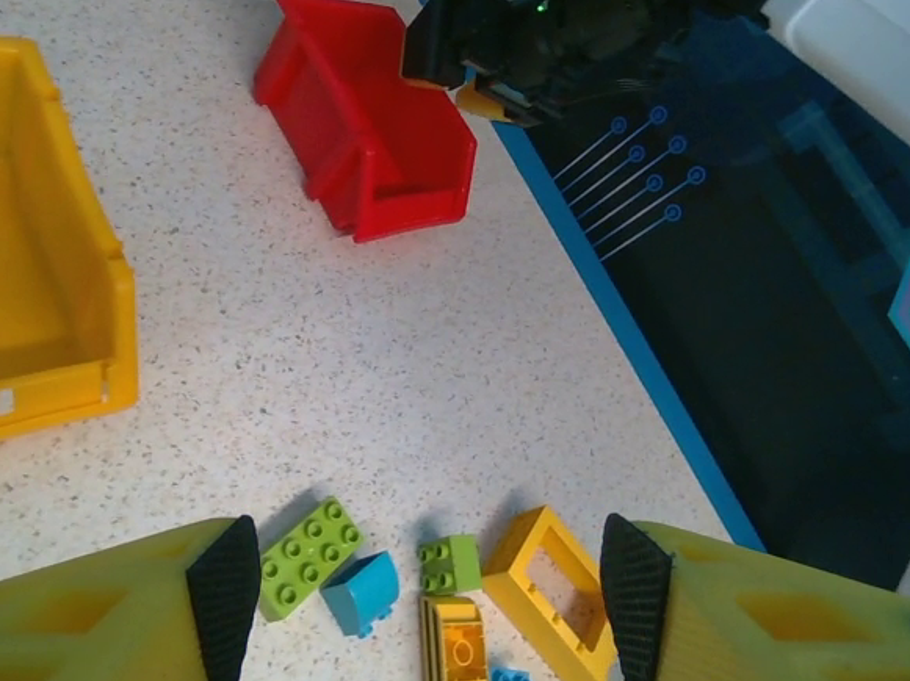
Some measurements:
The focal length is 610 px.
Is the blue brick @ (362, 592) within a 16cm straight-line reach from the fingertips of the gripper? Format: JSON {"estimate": false}
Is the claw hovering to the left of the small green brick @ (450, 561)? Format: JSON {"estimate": true}
